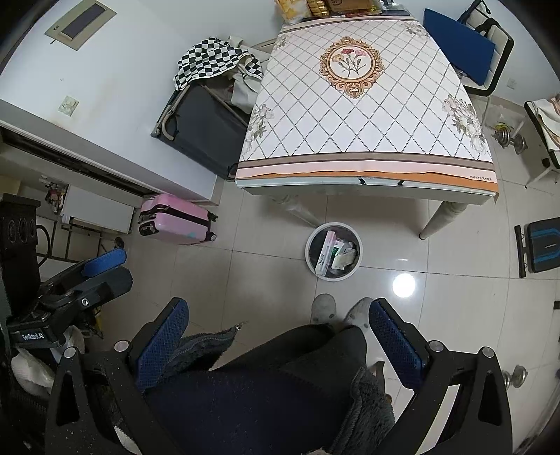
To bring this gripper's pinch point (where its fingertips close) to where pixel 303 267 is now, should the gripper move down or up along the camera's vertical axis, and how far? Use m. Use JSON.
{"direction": "down", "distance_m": 0.119}

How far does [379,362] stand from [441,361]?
110.5cm

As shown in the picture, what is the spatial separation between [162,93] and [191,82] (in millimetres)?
187

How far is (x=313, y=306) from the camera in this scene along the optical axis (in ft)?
3.578

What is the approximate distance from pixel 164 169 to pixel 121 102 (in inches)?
19.17

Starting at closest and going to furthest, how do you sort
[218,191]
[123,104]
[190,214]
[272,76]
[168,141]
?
[272,76] < [123,104] < [168,141] < [190,214] < [218,191]

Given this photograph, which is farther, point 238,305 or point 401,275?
point 238,305

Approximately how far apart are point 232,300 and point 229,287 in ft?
0.282

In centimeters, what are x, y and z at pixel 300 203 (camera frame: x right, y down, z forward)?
(8.4, -12.7, 78.2)

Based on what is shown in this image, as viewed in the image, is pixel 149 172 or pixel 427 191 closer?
pixel 427 191

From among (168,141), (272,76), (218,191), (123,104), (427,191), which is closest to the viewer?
(427,191)

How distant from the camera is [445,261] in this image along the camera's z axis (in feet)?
2.792

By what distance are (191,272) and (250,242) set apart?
558 mm

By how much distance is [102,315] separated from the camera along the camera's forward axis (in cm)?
226.9

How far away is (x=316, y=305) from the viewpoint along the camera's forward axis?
1.061m

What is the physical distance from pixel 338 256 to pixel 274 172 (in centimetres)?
53.2

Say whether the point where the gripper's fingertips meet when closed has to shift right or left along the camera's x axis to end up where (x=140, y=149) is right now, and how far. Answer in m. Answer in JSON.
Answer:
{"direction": "left", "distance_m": 0.729}

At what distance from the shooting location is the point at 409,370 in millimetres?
61

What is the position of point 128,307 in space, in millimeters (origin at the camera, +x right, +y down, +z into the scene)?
(-1643, 758, 1896)

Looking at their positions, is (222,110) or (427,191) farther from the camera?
(222,110)

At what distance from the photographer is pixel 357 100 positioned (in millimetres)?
453

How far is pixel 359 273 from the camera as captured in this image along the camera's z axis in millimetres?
1036

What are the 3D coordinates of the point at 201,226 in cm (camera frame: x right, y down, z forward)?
(-49.3, -7.9, 134.9)

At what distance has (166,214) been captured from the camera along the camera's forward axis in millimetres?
1104

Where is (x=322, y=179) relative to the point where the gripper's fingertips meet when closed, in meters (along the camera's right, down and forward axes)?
(0.100, -0.168, 0.333)

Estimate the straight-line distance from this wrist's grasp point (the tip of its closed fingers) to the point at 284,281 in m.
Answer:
1.084

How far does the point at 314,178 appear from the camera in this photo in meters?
0.470
